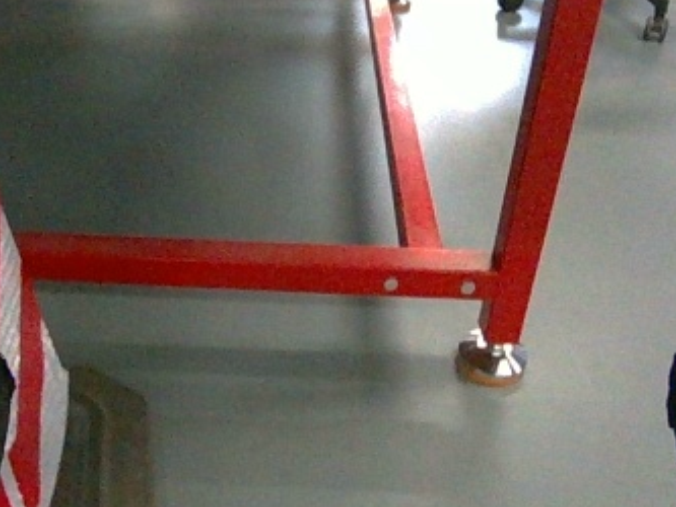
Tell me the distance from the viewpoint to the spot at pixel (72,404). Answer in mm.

Measured from the camera, the spot at pixel (72,404) is 803 mm away.

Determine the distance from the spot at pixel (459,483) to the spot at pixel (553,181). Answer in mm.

A straight line from the spot at pixel (459,483) to the spot at pixel (553,181) would be 307 mm long.

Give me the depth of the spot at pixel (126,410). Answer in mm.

The z-distance from the camera to the spot at pixel (126,410) is 821 mm.

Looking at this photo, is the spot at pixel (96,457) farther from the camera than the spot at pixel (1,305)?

yes

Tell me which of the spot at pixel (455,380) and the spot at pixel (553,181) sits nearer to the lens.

Of the two, the spot at pixel (455,380) and the spot at pixel (553,181), the one nearest the camera is the spot at pixel (553,181).

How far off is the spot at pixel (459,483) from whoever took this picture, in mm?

In camera coordinates, the spot at pixel (459,483) has a depth of 819 mm.

